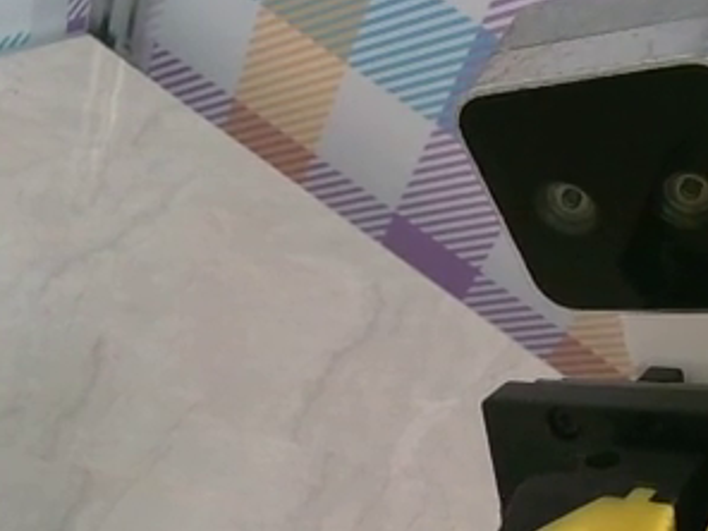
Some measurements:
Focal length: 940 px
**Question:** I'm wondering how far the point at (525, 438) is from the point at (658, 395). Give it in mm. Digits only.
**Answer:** 26

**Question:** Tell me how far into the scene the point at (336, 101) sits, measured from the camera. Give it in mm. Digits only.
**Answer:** 804

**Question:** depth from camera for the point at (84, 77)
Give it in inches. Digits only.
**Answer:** 30.6

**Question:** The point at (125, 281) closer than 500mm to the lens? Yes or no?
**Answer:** No

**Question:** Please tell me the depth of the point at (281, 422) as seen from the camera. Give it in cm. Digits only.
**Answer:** 57.3

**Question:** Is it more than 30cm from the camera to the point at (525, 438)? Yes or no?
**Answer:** No

